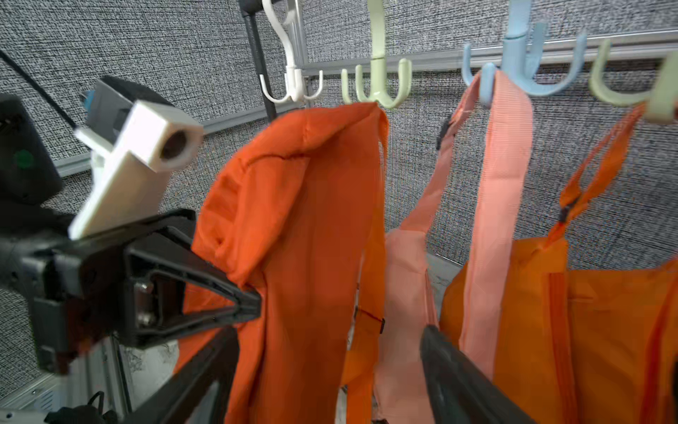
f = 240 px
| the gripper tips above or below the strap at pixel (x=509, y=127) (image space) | Below. |
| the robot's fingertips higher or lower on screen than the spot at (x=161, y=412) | Higher. |
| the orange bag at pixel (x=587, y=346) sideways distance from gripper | 24.2 cm right. |
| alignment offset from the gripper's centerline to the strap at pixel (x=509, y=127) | 13.0 cm right, then 5.9 cm up. |
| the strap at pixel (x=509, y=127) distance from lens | 17.4 cm. |
